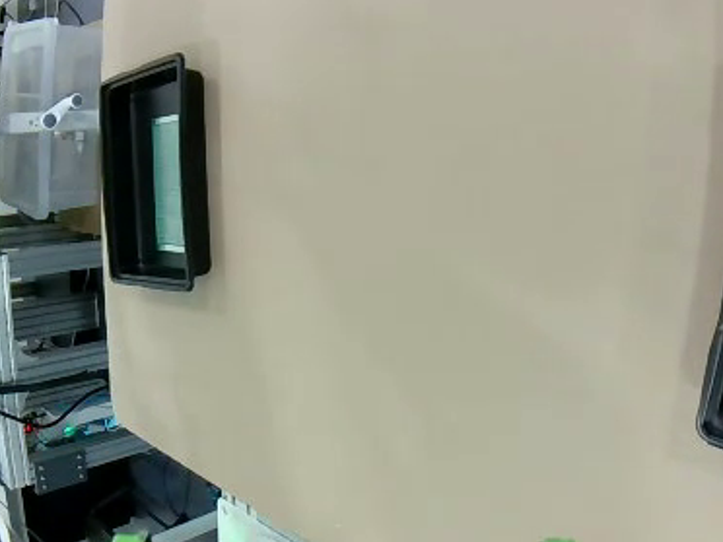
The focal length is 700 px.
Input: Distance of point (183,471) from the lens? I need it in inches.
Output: 93.3 in.
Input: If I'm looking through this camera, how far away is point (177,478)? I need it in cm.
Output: 240.1 cm.
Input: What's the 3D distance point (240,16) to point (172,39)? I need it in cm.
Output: 9.6 cm.
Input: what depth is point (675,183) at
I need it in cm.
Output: 30.5 cm.
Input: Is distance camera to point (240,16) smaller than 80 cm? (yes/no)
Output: Yes.
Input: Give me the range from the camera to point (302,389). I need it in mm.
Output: 501 mm.
